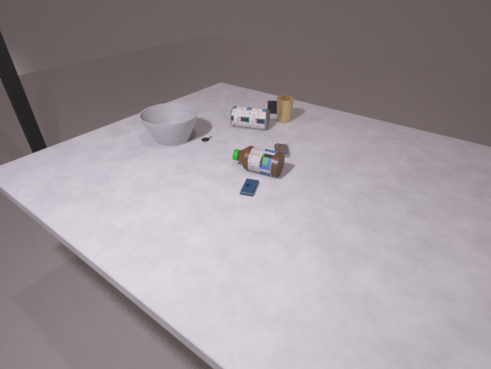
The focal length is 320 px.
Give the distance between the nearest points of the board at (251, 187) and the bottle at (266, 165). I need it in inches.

1.0

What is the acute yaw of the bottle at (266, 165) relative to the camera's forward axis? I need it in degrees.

65

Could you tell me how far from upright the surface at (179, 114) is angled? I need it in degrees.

24

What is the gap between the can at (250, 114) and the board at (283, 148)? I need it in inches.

4.0

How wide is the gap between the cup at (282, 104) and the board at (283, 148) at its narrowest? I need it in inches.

6.7

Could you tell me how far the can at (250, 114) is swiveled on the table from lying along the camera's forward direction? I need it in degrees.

75

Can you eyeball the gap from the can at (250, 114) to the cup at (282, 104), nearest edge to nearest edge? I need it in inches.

1.5

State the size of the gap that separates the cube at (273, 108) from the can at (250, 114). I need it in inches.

3.7

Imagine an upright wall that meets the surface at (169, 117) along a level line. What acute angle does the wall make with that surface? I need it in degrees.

25

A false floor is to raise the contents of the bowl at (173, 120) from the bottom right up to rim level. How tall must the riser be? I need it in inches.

3.2

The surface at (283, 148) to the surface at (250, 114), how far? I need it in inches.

7.1

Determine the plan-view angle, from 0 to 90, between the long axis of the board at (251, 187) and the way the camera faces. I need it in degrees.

16

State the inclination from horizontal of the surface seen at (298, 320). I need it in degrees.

0

